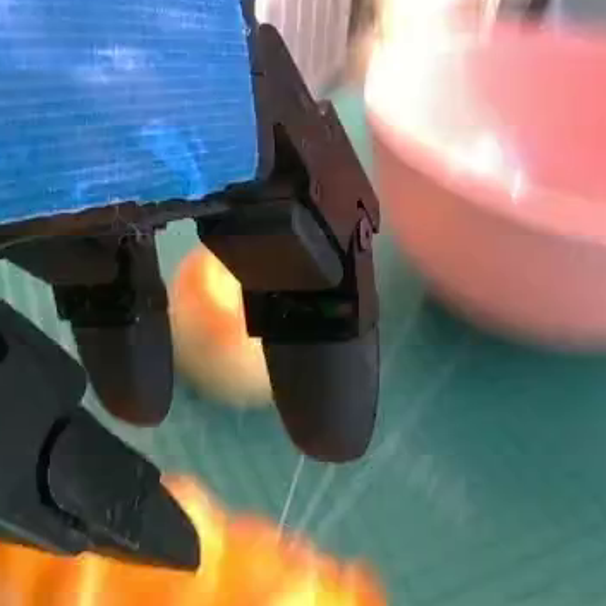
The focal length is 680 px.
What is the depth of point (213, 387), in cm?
27.4
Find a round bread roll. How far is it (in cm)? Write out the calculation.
Position in the image: (218, 357)
Edge pixels: (193, 251), (231, 404)
Apparent size = sqrt((231 - 193)**2 + (404 - 251)**2) = 158 px
Physical size ~ 6.6 cm
Depth = focal length * physical size / apparent size = 680 * 6.6 / 158 = 28.4 cm
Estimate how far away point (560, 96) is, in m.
0.373
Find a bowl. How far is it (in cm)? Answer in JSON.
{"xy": [593, 191], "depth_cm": 37.7}
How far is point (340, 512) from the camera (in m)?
0.239
